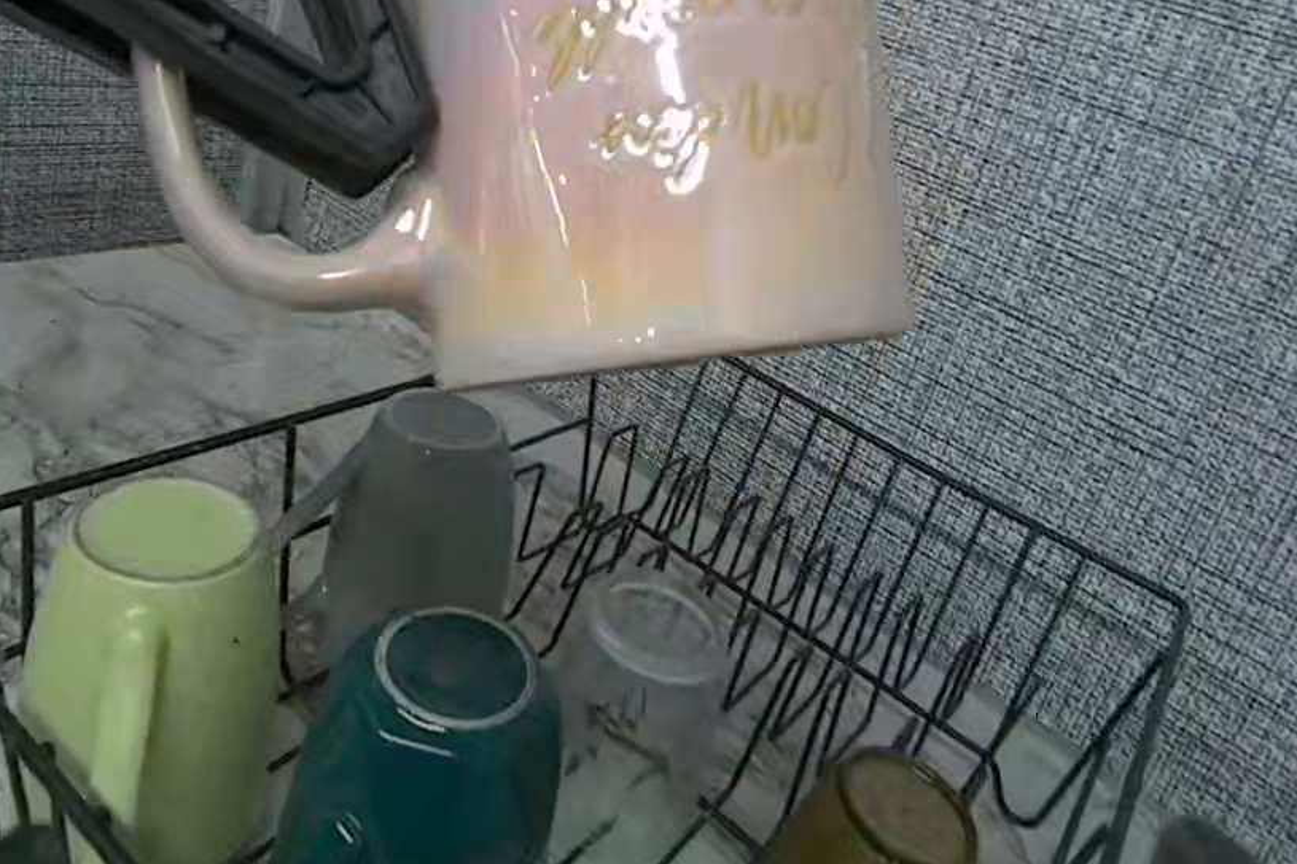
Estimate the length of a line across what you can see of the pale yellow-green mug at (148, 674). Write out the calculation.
True span ≈ 7.5 cm
Edges: (29, 647), (274, 703)
Span in pixels = √((274 - 29)² + (703 - 647)²) = 251 px
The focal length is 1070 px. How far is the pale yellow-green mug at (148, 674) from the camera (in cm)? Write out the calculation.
Distance = focal length × true span / span in pixels = 1070 × 7.5 / 251 = 32.0 cm
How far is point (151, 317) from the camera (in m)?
0.80
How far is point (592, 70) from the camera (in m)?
0.16
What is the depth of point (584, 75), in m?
0.16
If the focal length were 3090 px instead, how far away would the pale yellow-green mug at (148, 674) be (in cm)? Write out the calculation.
Distance = focal length × true span / span in pixels = 3090 × 7.5 / 251 = 92.3 cm
